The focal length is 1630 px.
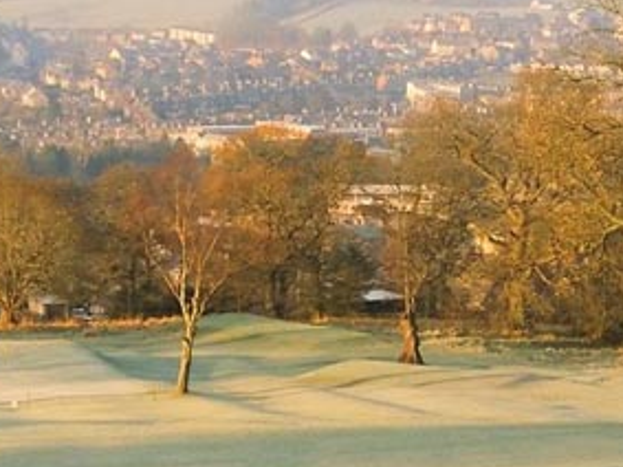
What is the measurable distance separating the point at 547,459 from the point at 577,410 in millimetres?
9659

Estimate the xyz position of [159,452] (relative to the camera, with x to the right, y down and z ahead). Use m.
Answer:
(-2.11, 3.05, 22.58)

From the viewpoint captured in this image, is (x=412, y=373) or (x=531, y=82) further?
(x=531, y=82)

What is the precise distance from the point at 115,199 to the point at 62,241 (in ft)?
29.5

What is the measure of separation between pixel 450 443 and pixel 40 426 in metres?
7.27

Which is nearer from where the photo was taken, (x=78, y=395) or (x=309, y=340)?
(x=78, y=395)

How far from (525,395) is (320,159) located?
31.9 meters

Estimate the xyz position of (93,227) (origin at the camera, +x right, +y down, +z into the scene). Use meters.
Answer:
(-8.79, -0.22, 65.23)

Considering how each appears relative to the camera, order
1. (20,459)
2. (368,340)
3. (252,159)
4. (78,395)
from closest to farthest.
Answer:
1. (20,459)
2. (78,395)
3. (368,340)
4. (252,159)

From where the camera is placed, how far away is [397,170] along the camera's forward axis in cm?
5854

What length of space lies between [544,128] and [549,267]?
21.3 m

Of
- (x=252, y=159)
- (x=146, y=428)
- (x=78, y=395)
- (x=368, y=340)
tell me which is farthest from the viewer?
(x=252, y=159)

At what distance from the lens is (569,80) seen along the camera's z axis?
2633 cm

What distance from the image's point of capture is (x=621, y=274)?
154ft

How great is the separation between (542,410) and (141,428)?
8.39 m

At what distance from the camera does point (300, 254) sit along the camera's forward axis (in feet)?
204

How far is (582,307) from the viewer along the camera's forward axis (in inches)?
2011

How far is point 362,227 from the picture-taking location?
6663cm

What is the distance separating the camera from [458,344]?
49.2 m

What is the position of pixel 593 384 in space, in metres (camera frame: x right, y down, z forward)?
(6.19, 3.32, 36.39)

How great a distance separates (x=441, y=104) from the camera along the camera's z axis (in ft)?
182

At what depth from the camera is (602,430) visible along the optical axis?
82.2ft

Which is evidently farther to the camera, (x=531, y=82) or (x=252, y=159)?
(x=252, y=159)
